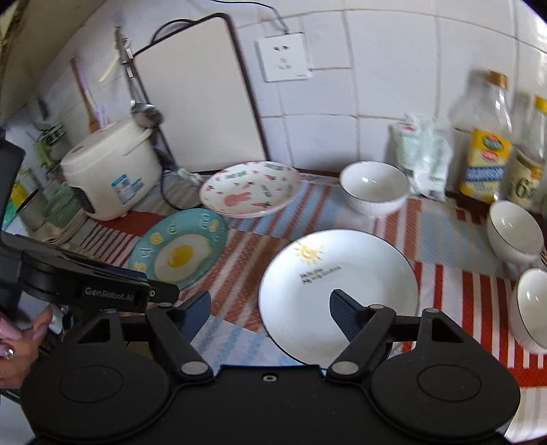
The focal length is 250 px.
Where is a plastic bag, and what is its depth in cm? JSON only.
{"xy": [424, 153], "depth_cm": 36.5}
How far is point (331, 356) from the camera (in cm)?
26.8
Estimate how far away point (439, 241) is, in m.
0.34
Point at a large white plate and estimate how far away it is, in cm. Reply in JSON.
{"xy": [358, 263], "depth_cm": 33.6}
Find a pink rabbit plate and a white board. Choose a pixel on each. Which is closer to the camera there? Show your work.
Pink rabbit plate: at (255, 189), depth ~ 51.3 cm
White board: at (190, 73), depth ~ 43.6 cm
Comparison: 43.6 < 51.3
Answer: white board
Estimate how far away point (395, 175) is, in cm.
39.0
